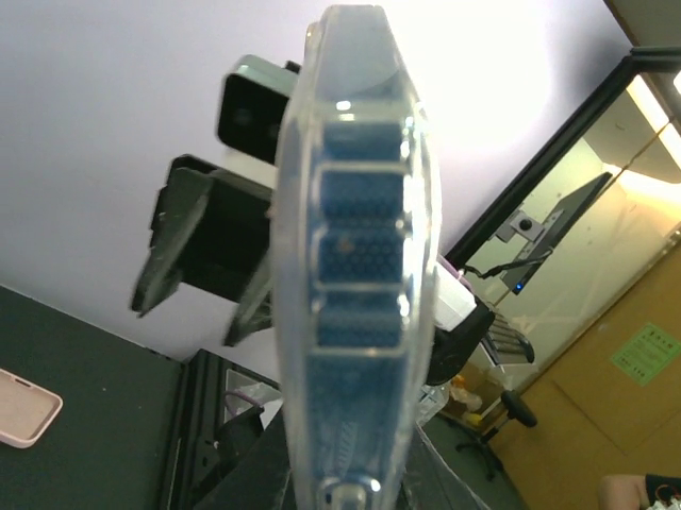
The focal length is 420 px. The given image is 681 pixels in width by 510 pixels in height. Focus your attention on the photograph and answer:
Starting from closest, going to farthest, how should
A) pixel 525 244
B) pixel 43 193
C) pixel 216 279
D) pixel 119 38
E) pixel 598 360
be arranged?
pixel 216 279, pixel 119 38, pixel 43 193, pixel 525 244, pixel 598 360

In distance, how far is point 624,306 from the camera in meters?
3.02

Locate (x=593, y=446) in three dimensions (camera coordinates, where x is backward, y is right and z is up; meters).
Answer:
(-2.803, 1.705, -1.284)

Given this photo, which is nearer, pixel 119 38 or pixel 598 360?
pixel 119 38

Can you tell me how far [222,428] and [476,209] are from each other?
22.59 inches

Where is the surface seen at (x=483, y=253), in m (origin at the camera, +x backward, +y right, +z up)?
(-0.839, 0.285, 0.009)

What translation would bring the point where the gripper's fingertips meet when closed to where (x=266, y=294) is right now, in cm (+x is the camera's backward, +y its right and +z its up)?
(-9.9, -3.6, 1.6)

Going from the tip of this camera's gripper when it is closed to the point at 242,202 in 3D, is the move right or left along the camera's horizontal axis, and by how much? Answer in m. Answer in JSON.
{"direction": "left", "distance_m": 0.056}

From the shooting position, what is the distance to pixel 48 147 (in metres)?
0.58

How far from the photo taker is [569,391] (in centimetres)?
307.6

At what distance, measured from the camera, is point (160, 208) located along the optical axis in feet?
0.66

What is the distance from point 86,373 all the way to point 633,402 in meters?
3.23

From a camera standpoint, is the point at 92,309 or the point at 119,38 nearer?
the point at 119,38

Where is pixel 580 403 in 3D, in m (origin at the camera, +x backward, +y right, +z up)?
(-2.982, 1.719, -1.049)

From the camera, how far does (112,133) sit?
596 mm

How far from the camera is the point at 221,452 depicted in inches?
20.51

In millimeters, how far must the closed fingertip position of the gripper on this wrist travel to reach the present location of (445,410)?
3711

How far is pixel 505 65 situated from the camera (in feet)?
2.27

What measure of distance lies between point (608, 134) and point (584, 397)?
6.057 ft

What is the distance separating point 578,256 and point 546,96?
2.56 meters

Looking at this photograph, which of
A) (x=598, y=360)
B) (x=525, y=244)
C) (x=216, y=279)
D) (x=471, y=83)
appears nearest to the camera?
(x=216, y=279)

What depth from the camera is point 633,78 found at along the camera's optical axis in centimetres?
74.1

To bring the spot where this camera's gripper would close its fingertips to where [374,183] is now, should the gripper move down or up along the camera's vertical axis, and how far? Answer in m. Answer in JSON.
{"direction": "up", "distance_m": 0.042}

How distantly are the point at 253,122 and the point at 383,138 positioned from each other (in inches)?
7.02

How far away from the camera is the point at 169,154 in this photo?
0.63m

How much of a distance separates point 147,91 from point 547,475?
343.2 cm

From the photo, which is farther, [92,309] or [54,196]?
[92,309]
